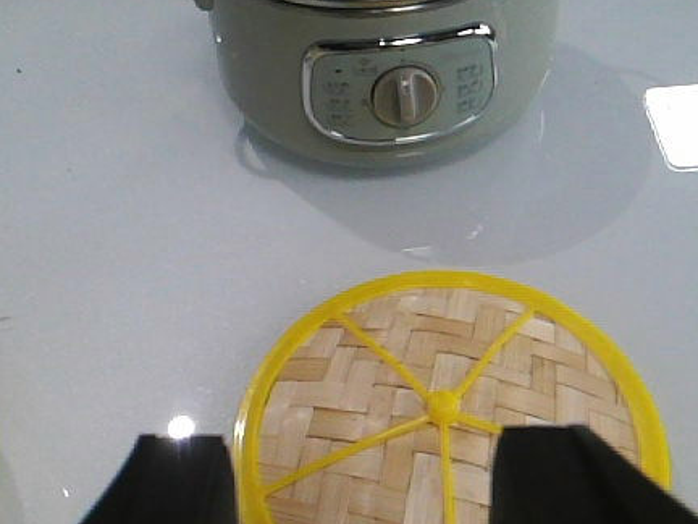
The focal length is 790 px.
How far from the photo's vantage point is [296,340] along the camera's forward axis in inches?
18.10

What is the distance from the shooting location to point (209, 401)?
1.514 ft

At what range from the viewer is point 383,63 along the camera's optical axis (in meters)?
0.472

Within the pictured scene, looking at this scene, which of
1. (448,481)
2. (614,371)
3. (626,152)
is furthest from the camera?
(626,152)

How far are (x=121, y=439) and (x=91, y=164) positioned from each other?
23.8 cm

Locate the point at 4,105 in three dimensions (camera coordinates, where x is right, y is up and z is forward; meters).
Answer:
(-0.280, 0.126, 0.650)

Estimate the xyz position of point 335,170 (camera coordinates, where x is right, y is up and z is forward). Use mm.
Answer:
(-10, 66, 577)

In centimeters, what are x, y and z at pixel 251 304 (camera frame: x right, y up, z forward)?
(-6.2, -2.7, 50.5)

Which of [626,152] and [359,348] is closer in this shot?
[359,348]

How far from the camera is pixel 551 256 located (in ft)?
1.685

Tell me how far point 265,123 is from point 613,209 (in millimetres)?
242

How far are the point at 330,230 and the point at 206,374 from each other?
5.22 inches

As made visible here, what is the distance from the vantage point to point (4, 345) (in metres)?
0.496

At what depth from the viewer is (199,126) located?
0.618 m

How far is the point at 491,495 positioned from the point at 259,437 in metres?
0.328

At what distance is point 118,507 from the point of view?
0.291 ft

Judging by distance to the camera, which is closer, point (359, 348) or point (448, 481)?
point (448, 481)

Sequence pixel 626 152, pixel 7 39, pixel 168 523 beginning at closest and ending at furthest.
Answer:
pixel 168 523
pixel 626 152
pixel 7 39

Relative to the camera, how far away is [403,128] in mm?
505

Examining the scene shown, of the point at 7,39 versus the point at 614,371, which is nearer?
the point at 614,371

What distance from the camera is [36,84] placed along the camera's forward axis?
2.180 feet

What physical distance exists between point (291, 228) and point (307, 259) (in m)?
0.031

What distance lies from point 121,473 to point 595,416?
353 mm
